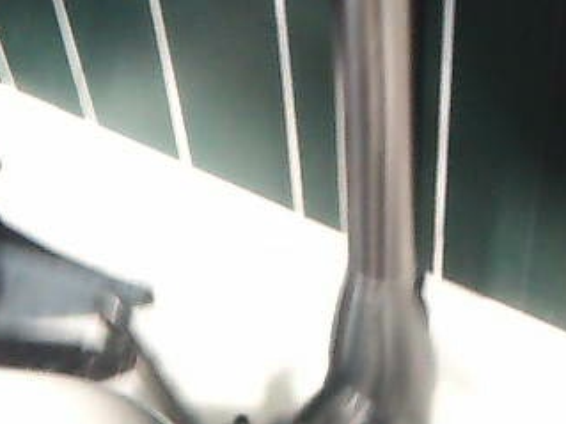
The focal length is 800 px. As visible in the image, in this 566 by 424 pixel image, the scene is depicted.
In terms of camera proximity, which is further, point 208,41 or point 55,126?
point 55,126

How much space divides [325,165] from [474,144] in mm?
76

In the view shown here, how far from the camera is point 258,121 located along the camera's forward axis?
1.224 feet

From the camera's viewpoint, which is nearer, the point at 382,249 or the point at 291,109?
the point at 382,249

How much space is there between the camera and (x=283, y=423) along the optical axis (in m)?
0.29

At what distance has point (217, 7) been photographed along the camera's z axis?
342 millimetres

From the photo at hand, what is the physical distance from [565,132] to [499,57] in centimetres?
3.6

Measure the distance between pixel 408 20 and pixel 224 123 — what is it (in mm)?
193

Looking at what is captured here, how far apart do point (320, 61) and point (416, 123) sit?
0.10m

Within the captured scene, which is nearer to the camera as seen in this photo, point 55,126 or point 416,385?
point 416,385

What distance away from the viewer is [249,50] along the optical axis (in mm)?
347

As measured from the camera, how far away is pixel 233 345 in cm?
43.2

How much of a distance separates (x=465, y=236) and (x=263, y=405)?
0.13m

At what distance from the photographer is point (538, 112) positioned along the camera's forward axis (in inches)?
11.25

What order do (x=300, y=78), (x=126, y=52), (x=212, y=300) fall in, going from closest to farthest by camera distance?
(x=300, y=78) → (x=126, y=52) → (x=212, y=300)

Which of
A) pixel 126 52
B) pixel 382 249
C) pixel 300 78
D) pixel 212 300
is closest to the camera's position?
pixel 382 249

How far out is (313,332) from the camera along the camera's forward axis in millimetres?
428

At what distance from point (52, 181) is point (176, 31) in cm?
18.9

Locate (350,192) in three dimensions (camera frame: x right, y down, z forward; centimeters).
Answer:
(2.1, -0.6, 24.7)

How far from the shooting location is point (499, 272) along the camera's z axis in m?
0.35

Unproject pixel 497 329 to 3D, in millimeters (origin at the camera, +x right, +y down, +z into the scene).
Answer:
(94, 51, 362)

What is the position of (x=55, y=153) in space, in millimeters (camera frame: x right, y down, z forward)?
(-141, -36, 497)

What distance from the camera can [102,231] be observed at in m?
0.50
